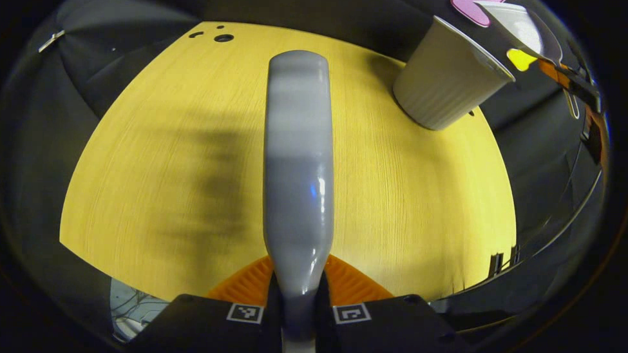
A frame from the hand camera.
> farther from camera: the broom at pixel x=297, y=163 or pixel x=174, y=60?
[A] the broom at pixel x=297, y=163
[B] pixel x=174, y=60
[B]
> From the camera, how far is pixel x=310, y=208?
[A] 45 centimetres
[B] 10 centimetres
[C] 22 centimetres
[B]
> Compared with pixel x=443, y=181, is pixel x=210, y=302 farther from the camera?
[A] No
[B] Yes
[A]
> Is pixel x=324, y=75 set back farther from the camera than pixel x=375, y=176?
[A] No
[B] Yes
[A]
